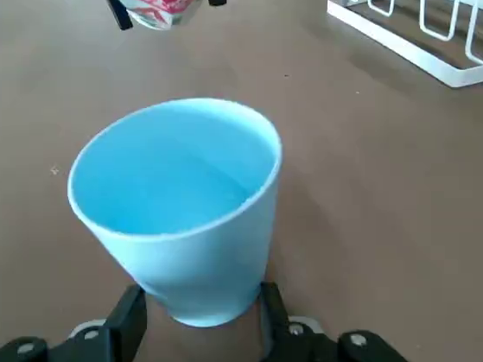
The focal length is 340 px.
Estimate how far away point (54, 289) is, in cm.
18.5
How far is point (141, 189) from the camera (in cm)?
14.2
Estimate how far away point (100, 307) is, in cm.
17.3
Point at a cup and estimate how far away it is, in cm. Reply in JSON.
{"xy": [181, 204], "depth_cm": 15.3}
